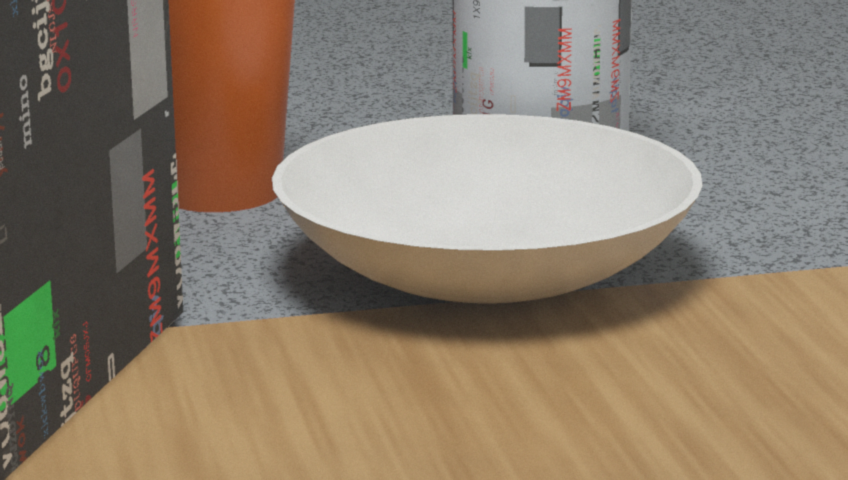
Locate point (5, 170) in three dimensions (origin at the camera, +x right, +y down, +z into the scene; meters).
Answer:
(-0.111, -0.018, 0.572)

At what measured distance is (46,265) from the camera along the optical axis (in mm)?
601

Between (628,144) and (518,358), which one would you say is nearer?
(518,358)

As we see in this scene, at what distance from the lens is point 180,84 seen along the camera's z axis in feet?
2.576

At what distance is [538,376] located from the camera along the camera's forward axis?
2.146ft

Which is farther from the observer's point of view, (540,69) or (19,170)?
(540,69)

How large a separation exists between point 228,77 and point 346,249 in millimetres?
124

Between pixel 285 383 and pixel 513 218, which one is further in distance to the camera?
pixel 513 218

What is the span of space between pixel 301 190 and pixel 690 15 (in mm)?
395

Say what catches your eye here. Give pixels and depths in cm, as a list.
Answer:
- bowl [487,203]: 78.2 cm

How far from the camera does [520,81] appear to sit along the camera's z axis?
0.801 metres

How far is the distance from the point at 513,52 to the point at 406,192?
68 millimetres

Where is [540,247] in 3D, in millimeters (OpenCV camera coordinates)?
(36, 2, 664)

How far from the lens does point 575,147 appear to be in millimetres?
785

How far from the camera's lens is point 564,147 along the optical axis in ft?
2.582

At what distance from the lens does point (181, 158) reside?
799 mm

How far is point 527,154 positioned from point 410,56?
0.766 feet

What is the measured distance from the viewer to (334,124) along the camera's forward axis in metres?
0.911
